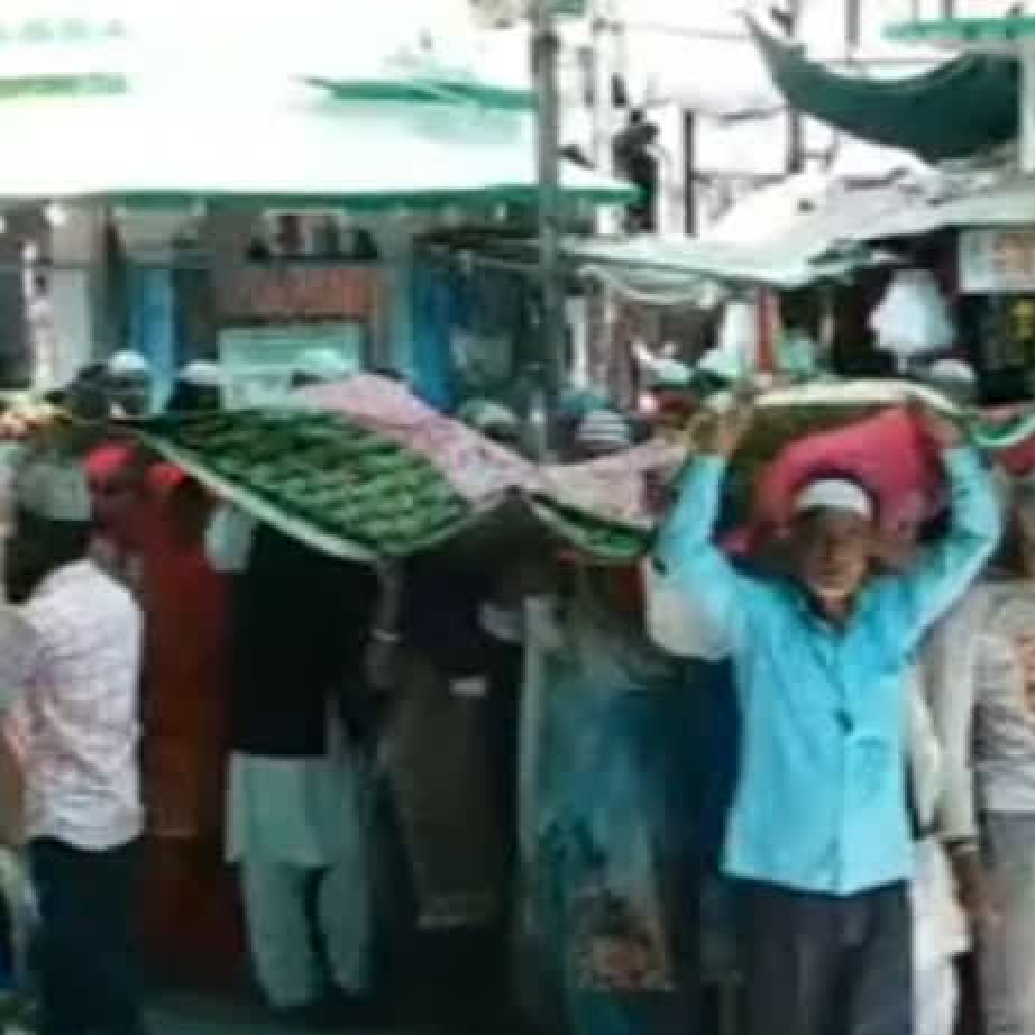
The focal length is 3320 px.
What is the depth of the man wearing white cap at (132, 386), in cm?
1106.2
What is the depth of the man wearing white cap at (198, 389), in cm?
1159.0
